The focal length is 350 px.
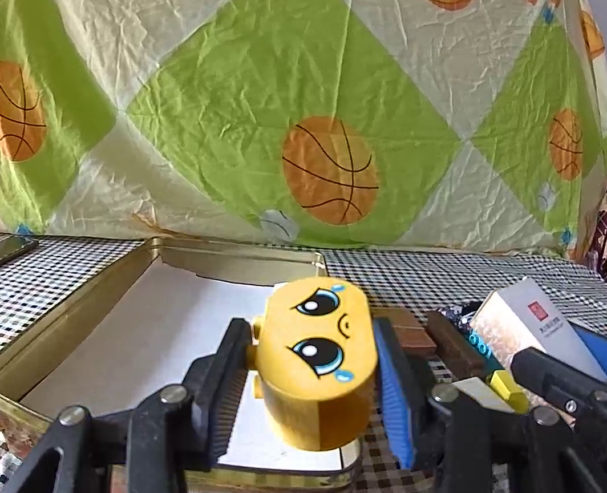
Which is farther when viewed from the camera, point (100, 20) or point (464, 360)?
point (100, 20)

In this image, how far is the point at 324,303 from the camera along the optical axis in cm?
12.5

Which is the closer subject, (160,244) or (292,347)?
(292,347)

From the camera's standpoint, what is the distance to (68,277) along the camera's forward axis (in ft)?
1.15

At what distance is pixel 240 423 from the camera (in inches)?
7.27

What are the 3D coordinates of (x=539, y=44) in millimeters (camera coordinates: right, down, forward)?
(493, -418, 512)

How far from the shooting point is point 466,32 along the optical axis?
1.581ft

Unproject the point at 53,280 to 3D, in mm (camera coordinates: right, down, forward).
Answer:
(-293, 41, 332)

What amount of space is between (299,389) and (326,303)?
40mm

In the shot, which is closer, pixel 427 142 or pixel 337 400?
pixel 337 400

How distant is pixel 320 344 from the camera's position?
106 millimetres

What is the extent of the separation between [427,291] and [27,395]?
44.3 cm

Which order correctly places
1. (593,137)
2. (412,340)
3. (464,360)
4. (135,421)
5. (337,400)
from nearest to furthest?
(135,421) → (337,400) → (464,360) → (412,340) → (593,137)

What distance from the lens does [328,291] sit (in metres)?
0.13

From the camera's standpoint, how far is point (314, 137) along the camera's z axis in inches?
19.11

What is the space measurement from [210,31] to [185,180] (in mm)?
221

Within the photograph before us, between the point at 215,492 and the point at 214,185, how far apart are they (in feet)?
1.43

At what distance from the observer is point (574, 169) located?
59.5 centimetres

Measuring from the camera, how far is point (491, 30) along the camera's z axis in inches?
19.24

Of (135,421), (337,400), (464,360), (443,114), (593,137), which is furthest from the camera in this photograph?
(593,137)

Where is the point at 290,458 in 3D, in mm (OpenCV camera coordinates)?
(-8, 113, 162)

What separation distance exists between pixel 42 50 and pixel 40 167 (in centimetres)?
18.6

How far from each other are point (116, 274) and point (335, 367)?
0.871 ft
